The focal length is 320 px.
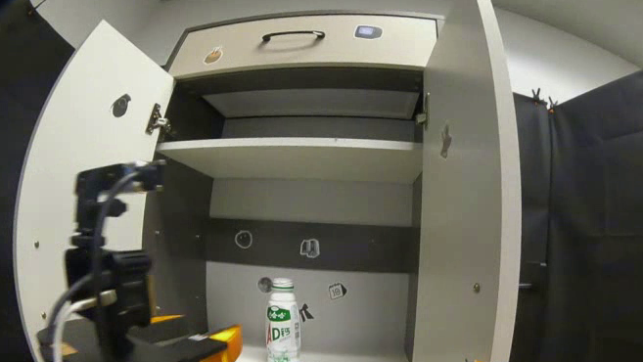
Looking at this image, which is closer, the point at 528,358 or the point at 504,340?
the point at 504,340

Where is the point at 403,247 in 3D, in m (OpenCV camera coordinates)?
(0.180, 0.164, 0.657)

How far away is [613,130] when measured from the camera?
2.287 feet

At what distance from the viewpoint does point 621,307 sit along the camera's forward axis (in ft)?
1.619

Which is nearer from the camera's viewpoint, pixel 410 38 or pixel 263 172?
pixel 410 38

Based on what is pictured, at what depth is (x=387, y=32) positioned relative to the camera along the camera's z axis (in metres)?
0.496

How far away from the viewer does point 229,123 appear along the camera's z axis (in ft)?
2.482

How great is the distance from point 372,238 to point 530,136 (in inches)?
34.33

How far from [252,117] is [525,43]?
2.191 metres

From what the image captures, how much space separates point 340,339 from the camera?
0.619 metres

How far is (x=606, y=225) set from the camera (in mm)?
654

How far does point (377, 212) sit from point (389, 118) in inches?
9.87

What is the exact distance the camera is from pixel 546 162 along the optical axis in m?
0.991

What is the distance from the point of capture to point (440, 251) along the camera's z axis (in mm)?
292

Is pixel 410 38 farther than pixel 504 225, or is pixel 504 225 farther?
pixel 410 38

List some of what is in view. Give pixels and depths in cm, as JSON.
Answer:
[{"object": "bottle", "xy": [283, 339], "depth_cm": 46.2}]

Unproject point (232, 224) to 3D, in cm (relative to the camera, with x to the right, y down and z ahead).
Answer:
(-21.1, 10.8, 70.8)

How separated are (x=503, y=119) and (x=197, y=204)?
0.626m
